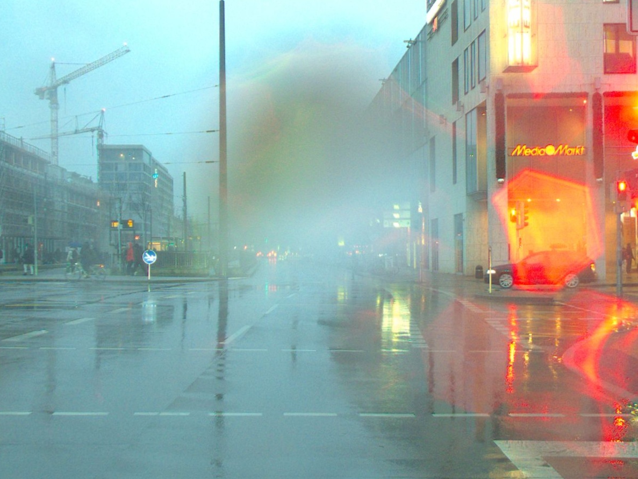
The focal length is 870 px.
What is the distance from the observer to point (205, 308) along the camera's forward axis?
3957cm

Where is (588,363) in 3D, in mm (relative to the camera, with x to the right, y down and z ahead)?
(3644, 1593, 11672)

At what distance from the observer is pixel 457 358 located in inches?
2204

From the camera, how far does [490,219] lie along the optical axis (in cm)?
4565

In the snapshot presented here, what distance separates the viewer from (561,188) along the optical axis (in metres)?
48.5

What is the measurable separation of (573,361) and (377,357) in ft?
148

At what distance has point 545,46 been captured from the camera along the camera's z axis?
10.9 metres

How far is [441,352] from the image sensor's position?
56156 millimetres

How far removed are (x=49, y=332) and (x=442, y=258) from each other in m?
45.0

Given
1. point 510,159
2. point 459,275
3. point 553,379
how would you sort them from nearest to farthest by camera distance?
point 553,379 < point 510,159 < point 459,275

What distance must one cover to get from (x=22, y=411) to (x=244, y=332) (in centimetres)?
775

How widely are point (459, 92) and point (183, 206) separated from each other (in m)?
20.7

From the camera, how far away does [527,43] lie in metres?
11.0

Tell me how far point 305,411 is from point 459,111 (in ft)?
150

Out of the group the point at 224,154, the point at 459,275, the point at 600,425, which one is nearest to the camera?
the point at 600,425

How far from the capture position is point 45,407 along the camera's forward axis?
815 centimetres

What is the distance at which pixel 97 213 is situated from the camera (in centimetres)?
3870

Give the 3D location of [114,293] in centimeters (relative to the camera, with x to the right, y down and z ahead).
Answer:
(-914, 230, 3889)

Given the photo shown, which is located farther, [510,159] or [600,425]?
[510,159]

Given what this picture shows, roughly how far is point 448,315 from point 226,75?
21.4 meters

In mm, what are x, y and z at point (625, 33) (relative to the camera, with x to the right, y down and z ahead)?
(3800, -2433, 10729)

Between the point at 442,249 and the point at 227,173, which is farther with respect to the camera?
the point at 442,249

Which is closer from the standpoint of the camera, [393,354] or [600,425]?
[600,425]
